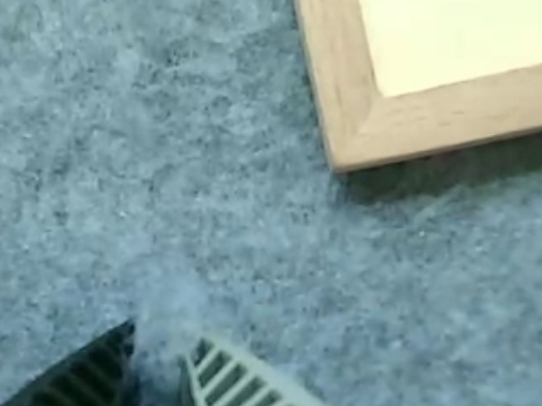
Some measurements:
- From the camera, how far is pixel (230, 222)? Round it. Answer in a sentence.
- It's 0.13 m away.
- What distance is pixel (294, 75) from the camera at? Round it. Tell me briefly.
- About 0.13 m.
- Taking depth into account, what's the distance between pixel (475, 158) and pixel (220, 132)? Round it. Answer in a sentence.
- The distance is about 0.04 m.
- What is the true 3D distance from pixel (230, 222) to pixel (294, 75)? Round it. Tell me briefly.
- Around 0.03 m, point to point.
- Are the camera and pixel (390, 92) less than 0.24 m apart? Reply YES or NO.
- YES.
- What distance is pixel (247, 208) from the camera at? Round it. Tell me briefly.
- Around 0.13 m.
- How far off is pixel (220, 132) from whoever took this picture? Round it. Answer in a sentence.
- I'd say 0.13 m.
